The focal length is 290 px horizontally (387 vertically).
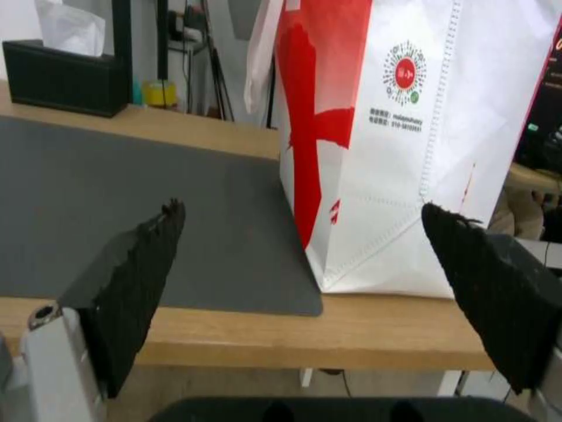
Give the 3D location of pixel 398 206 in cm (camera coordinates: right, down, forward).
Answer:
(12.2, -0.3, 29.4)

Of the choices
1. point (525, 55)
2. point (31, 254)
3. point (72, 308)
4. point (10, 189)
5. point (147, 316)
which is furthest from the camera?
point (10, 189)

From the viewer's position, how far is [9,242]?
321 mm

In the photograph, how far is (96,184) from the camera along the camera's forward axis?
438 millimetres

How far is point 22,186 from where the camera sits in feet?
1.299

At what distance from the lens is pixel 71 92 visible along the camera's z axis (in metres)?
0.629

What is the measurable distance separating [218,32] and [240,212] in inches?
97.47

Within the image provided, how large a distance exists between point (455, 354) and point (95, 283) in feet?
1.112

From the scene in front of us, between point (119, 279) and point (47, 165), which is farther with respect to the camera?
point (47, 165)

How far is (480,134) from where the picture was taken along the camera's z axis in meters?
0.282

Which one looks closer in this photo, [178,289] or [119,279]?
[119,279]

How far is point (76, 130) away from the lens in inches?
21.66

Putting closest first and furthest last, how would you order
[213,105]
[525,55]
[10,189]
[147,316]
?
[147,316], [525,55], [10,189], [213,105]

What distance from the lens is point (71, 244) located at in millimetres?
338

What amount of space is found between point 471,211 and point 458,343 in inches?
4.35

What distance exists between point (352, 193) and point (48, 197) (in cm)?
41.1

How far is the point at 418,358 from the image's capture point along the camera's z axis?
0.970ft

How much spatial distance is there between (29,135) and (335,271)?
1.845 feet

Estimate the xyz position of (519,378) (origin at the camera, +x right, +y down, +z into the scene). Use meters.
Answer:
(0.069, 0.036, 0.081)

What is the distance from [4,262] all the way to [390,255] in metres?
0.415

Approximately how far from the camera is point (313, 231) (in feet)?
1.054

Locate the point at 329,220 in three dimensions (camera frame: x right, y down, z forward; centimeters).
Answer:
(5.1, 0.8, 30.3)

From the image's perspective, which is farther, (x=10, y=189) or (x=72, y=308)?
(x=10, y=189)
